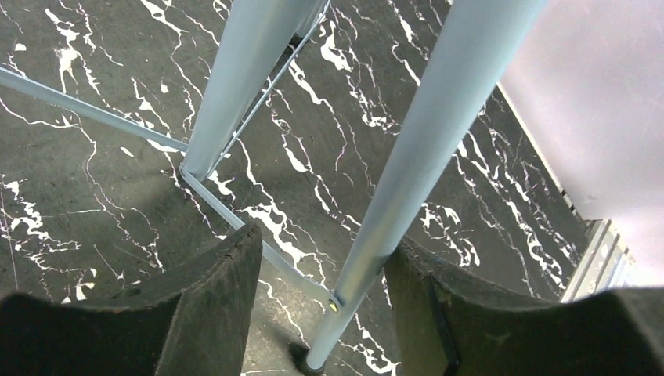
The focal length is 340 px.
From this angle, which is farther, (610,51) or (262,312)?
(610,51)

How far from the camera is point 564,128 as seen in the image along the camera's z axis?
505mm

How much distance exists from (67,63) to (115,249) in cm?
13.8

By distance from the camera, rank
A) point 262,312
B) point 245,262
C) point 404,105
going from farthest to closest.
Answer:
point 404,105 > point 262,312 > point 245,262

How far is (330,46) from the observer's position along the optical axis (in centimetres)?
35.6

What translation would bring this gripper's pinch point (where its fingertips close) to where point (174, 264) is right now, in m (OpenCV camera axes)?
(-0.108, 0.035, 0.095)

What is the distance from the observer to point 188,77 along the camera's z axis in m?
0.278

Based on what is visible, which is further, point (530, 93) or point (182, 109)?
point (530, 93)

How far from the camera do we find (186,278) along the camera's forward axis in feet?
0.279

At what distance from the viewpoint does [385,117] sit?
0.370 metres

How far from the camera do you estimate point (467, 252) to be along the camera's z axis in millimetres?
385

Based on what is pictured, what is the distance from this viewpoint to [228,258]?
100mm

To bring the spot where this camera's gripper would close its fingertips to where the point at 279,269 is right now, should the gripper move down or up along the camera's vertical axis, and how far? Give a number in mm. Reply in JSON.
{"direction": "down", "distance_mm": 45}

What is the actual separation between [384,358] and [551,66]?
455 mm

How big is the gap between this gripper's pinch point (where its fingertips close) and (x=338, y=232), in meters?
0.165

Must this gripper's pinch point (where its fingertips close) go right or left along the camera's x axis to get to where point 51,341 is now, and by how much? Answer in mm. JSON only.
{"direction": "left", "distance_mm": 29}

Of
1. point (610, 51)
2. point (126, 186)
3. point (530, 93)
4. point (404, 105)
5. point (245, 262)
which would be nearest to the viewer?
point (245, 262)

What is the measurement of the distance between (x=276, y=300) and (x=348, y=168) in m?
0.141

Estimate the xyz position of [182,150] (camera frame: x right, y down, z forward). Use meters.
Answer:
(-0.112, -0.032, 0.263)

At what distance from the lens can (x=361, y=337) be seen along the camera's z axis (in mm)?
301

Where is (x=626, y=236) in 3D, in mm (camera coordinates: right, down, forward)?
(477, 72, 530)

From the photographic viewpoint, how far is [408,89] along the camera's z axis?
39.7cm

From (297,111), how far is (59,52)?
184mm

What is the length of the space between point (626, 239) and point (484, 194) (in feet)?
1.021

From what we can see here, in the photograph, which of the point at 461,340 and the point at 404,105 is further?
the point at 404,105

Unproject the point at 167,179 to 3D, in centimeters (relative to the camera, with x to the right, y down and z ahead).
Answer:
(-11.9, -0.9, 25.4)
